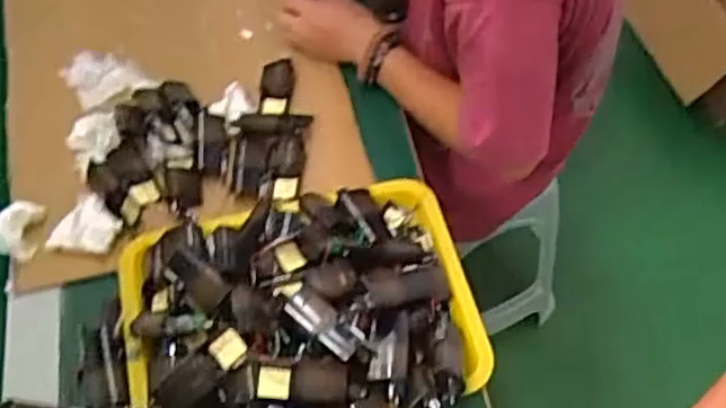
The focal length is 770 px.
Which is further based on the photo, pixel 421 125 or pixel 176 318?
pixel 421 125

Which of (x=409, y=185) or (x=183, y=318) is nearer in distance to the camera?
(x=183, y=318)

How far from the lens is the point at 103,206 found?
0.88 metres

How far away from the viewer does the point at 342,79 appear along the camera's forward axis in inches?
40.32

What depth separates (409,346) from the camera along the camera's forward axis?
73.1 centimetres

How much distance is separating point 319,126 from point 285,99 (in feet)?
0.18

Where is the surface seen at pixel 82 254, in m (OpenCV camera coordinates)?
(-0.294, 0.055, 0.861)

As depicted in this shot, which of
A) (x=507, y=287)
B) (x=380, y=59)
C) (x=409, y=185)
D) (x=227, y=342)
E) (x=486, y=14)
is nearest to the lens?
(x=227, y=342)

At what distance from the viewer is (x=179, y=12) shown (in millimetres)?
1104

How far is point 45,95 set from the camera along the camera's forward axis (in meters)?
1.07

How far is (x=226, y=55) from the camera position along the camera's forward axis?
1121 mm

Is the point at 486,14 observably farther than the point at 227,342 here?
Yes

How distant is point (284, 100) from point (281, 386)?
42.4 cm

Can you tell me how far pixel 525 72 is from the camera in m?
0.86

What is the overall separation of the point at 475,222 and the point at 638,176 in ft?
3.76

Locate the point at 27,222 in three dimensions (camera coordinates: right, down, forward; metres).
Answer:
(-0.356, 0.022, 0.882)

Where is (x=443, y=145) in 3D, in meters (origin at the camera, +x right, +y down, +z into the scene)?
(0.106, -0.075, 1.006)

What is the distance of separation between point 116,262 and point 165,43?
0.40 m

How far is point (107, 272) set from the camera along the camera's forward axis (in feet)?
2.81

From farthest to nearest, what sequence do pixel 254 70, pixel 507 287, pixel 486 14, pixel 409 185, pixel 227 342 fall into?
pixel 507 287
pixel 254 70
pixel 409 185
pixel 486 14
pixel 227 342

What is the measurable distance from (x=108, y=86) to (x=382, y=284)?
19.29 inches

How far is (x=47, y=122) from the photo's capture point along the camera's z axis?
105.2 cm

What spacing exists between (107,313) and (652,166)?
166.0 centimetres
